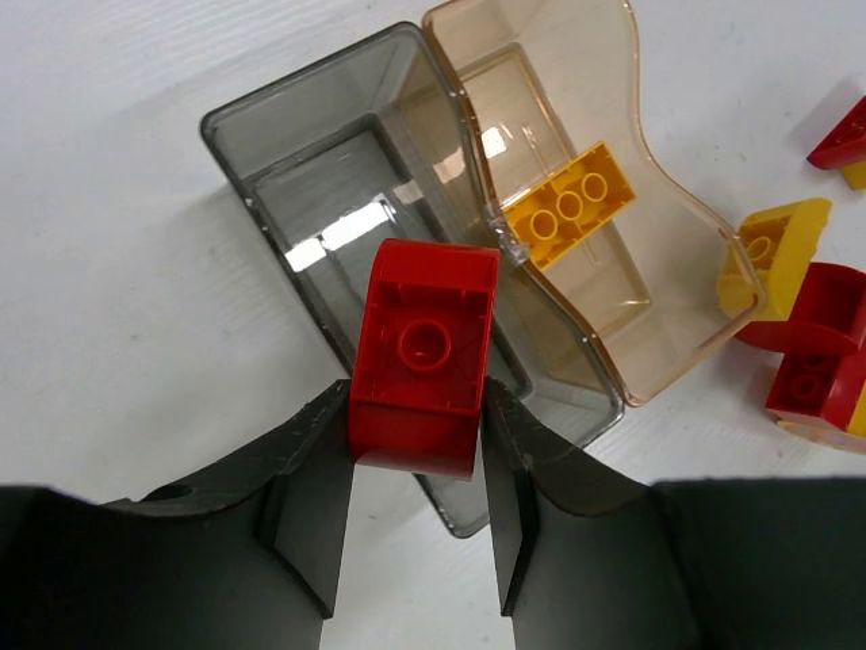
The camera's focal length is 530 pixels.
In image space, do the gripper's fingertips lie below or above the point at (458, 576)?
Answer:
above
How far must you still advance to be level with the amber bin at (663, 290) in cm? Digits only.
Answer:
11.1
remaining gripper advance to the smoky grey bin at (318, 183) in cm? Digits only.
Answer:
11.2
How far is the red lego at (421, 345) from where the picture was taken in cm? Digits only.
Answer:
13.3
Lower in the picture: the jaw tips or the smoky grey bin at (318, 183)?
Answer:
the jaw tips
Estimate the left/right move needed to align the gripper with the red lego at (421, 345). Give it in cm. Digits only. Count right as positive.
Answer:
+0.2
